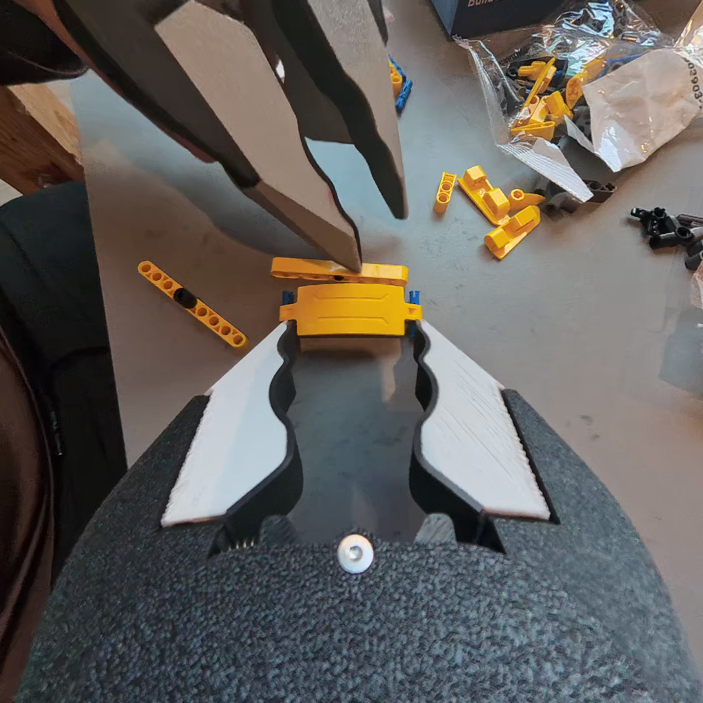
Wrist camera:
<question>I wonder if the point at (322, 29) is further away from the camera than the point at (456, 456). Return a boolean.</question>
<answer>true</answer>
<question>Between the point at (322, 29) and the point at (15, 204), how far is it? In inches, please.</question>
<answer>15.0</answer>
<question>Does the point at (297, 337) appear closer to the camera than the point at (15, 204) in this picture? Return a boolean.</question>
<answer>true</answer>
<question>Which is the more distant of the point at (596, 18) and the point at (281, 343)?</question>
<answer>point at (596, 18)</answer>
<question>What is the distance between the point at (281, 343) and the point at (297, 337), measured point to point? In inches, please.</question>
<answer>1.6</answer>
<question>What's the z-distance of the point at (695, 551) from the camera? In inches, please.</question>
<answer>5.0</answer>
<question>Work out how far the point at (596, 18) is from the point at (695, 551). In inches, please.</question>
<answer>11.3</answer>
